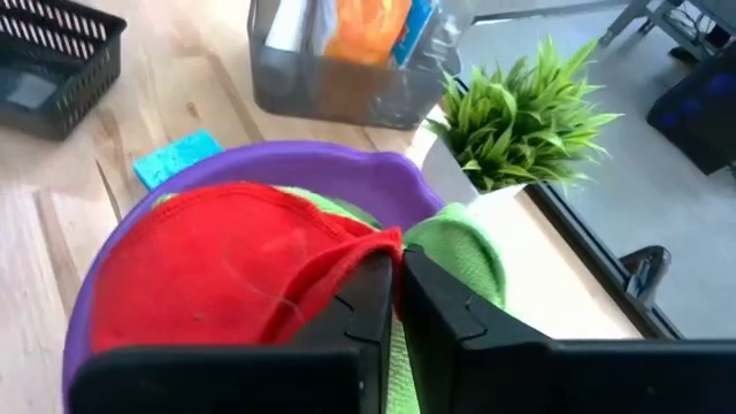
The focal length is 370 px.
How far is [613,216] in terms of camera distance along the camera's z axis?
166.7cm

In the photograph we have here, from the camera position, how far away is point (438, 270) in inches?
3.45

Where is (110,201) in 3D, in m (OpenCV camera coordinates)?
(-0.193, -0.002, 0.282)

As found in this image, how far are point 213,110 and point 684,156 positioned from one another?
2.548 meters

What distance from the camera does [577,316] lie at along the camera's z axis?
344mm

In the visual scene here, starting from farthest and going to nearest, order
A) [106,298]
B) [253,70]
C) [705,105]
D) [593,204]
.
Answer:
[705,105] > [593,204] > [253,70] > [106,298]

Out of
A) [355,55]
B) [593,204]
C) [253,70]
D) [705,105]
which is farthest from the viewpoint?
[705,105]

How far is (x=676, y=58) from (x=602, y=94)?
0.972 m

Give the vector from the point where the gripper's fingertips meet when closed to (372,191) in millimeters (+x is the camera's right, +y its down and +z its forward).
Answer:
(-7, -25, 87)

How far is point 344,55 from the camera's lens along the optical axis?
0.302m

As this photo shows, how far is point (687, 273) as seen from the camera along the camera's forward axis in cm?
161.6

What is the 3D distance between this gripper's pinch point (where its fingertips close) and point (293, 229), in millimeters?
38

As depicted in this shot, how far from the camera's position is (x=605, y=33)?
2.480 m

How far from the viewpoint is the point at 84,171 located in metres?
0.286

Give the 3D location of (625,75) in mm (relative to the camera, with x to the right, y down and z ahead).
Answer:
(1613, -803, 2303)

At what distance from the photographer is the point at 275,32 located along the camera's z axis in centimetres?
31.5

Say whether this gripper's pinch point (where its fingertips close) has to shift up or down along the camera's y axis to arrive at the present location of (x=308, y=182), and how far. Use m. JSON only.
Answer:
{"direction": "up", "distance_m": 0.030}

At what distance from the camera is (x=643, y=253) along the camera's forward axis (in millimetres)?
370

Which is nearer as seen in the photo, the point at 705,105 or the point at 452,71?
the point at 452,71

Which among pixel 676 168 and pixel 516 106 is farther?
pixel 676 168

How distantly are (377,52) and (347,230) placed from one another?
216 mm

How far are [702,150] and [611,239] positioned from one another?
874mm

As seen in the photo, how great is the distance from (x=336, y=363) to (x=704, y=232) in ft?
7.857

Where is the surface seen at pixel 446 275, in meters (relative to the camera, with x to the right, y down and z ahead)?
(0.018, 0.016, 0.085)

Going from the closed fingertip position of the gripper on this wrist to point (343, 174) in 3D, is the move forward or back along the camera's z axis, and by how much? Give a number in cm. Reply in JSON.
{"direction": "forward", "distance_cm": 8.4}

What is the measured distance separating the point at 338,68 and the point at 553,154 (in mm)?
182

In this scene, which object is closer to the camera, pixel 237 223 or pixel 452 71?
pixel 237 223
